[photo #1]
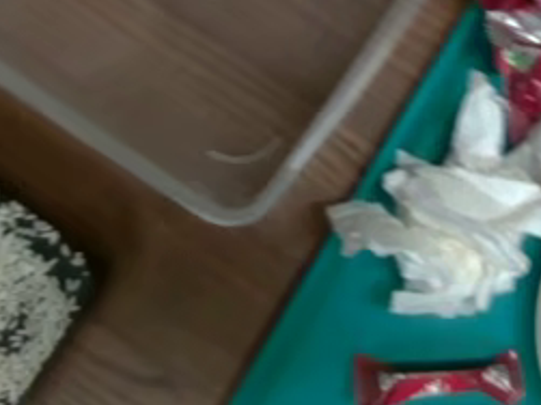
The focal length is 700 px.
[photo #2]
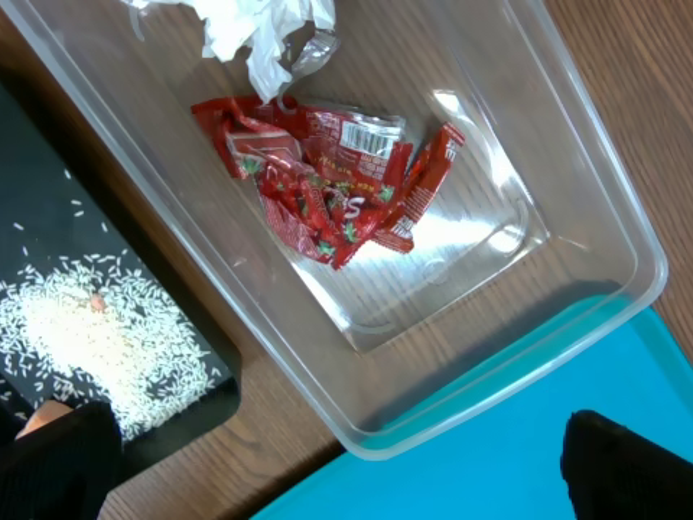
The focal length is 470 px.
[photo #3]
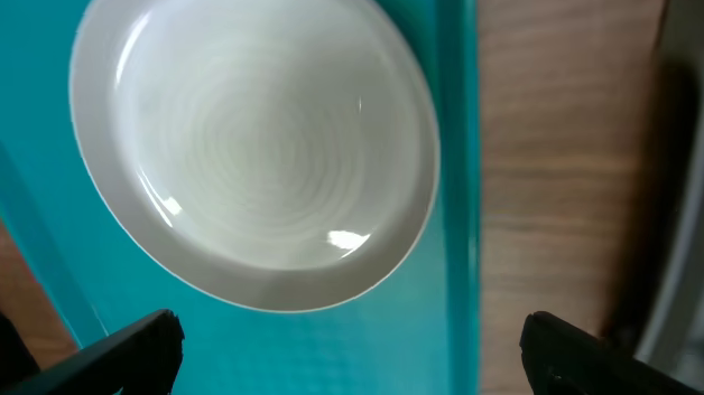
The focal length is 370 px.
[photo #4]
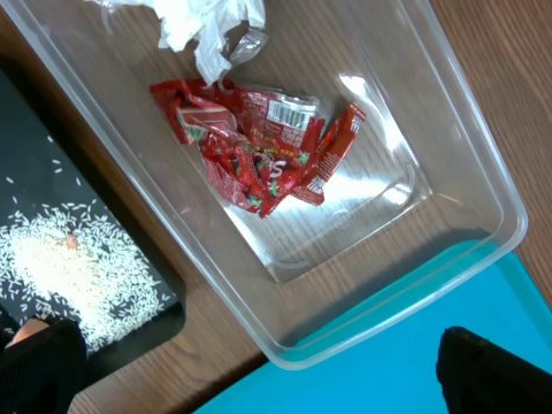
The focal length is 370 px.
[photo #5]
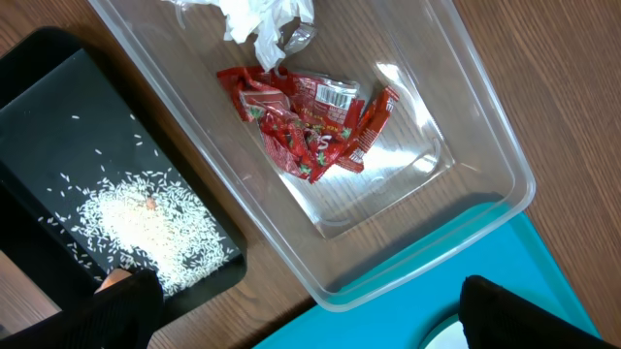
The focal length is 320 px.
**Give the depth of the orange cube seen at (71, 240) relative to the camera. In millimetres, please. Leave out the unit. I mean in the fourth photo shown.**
313

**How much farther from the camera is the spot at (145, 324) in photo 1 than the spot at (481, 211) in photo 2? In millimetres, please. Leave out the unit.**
60

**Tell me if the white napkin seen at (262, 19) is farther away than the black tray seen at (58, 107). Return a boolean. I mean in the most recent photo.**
False

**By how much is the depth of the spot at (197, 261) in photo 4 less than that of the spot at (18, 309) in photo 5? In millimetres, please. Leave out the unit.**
138

